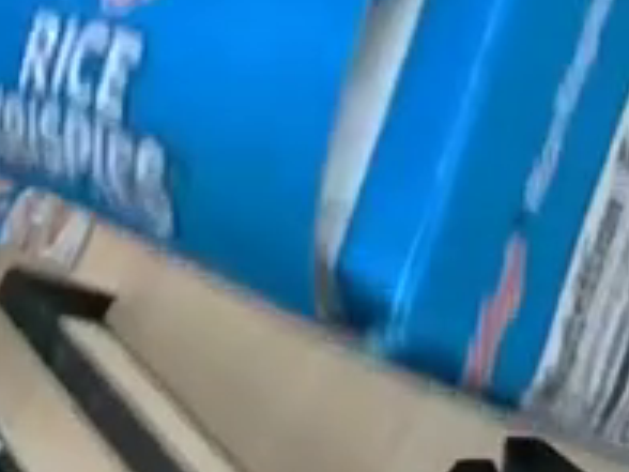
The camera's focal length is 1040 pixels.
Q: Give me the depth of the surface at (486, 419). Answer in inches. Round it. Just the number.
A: 8
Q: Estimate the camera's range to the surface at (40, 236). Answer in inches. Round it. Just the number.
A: 22
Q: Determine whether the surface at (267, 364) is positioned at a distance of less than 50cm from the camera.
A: yes
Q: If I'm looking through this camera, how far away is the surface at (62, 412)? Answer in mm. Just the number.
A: 548
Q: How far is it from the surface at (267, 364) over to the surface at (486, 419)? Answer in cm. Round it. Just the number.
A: 7
